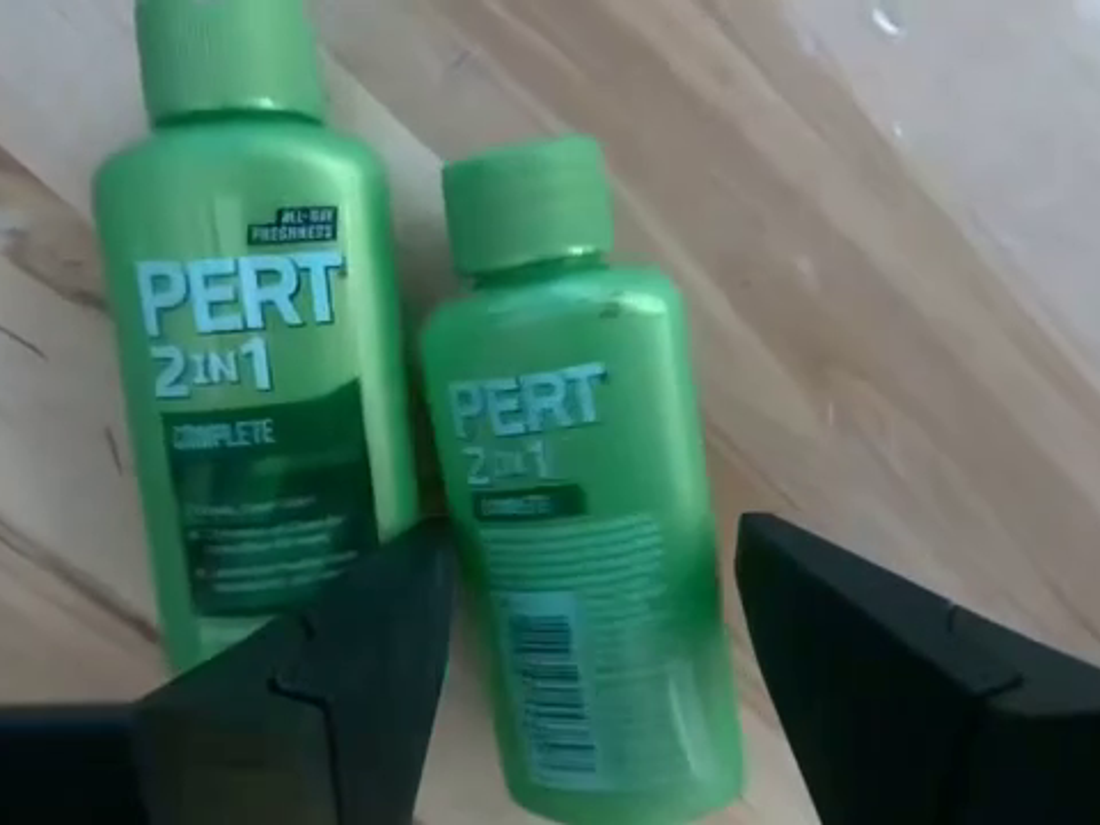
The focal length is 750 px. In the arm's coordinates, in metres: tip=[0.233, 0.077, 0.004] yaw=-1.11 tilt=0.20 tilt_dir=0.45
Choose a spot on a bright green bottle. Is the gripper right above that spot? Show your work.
Bright green bottle: at (560, 393)
Going straight down, the gripper lands at: (608, 540)
Offset right in the image: about -0.008 m
Offset up in the image: about 0.023 m
Image right, in the arm's axes = (cos(yaw), sin(yaw)) = (cos(-1.11), sin(-1.11)) = (0.445, -0.896)
Image up, in the arm's axes = (-sin(yaw), cos(yaw)) = (0.896, 0.445)
Move = offset right * image right + offset up * image up = -0.008 * (0.445, -0.896) + 0.023 * (0.896, 0.445) = (0.017, 0.017) m
Goal = tip + move = (0.233, 0.077) + (0.017, 0.017) = (0.250, 0.094) m
Length of the move = sqrt(0.017^2 + 0.017^2) = 0.024 m
Lined up (within 0.02 m)? 0.024 >= 0.02, so no
